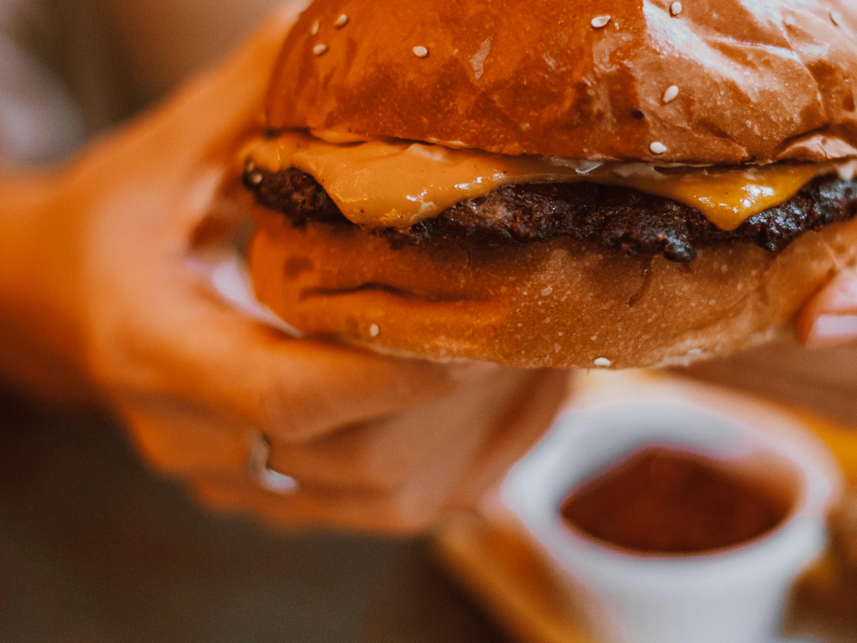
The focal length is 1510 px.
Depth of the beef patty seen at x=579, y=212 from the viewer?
26.1 cm
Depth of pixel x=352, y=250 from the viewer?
27.0 cm
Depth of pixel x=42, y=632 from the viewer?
38.1 cm
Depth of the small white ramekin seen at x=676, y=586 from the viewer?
35.6 cm
